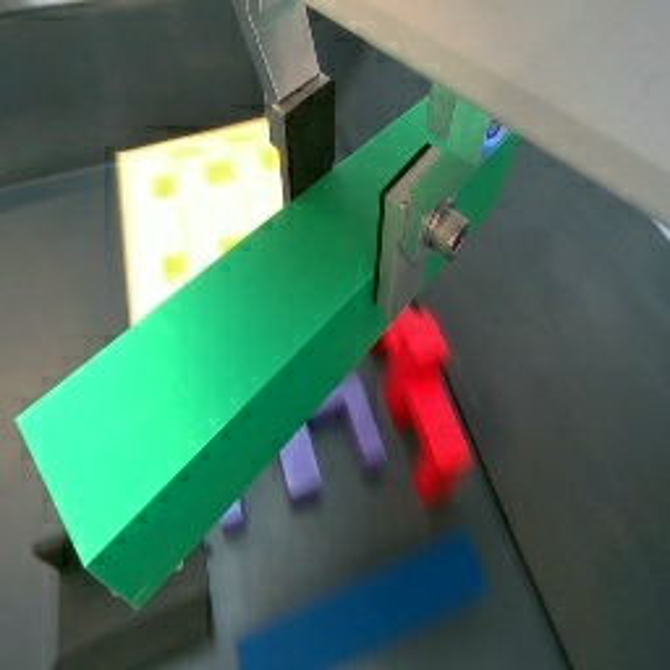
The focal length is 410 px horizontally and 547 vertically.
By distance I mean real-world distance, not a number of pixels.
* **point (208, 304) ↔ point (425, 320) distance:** 261 mm.
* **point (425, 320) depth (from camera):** 360 mm.
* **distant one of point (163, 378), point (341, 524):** Point (341, 524).
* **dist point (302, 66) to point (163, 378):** 94 mm.
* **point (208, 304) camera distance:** 129 mm.
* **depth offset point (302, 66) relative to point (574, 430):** -209 mm.
